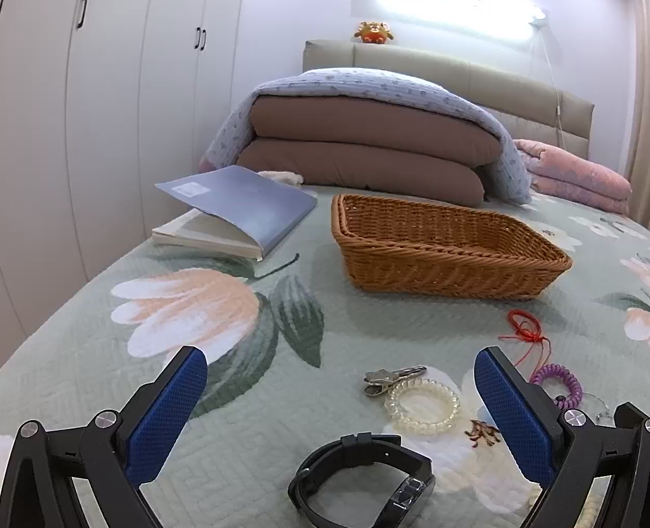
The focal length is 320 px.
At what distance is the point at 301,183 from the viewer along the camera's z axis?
2.400 ft

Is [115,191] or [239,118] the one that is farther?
[115,191]

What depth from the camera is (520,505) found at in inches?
4.95

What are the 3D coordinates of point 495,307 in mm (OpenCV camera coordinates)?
(188, 50, 322)

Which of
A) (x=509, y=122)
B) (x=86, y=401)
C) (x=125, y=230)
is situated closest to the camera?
(x=86, y=401)

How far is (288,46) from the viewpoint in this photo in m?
1.698

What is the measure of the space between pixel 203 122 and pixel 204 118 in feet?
0.082

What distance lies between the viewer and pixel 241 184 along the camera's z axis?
516 mm

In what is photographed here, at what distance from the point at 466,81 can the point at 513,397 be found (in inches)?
74.26

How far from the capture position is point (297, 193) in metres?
0.585

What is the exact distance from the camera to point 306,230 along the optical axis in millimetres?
485

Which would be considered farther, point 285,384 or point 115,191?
point 115,191

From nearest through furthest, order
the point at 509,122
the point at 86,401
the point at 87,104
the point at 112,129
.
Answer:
the point at 86,401 → the point at 87,104 → the point at 112,129 → the point at 509,122

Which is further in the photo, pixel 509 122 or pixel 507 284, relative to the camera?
pixel 509 122

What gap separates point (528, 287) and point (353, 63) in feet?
5.473

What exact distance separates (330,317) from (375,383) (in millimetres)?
92

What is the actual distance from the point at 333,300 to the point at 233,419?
16.4cm

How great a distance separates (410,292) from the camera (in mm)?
333

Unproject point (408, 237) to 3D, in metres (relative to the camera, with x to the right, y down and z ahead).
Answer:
(0.119, -0.038, 0.451)

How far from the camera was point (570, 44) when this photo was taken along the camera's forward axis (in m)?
1.312

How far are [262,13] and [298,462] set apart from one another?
2287 mm

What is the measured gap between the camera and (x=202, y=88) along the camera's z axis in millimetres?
1495

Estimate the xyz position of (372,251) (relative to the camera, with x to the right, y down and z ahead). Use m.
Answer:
(0.042, -0.011, 0.285)
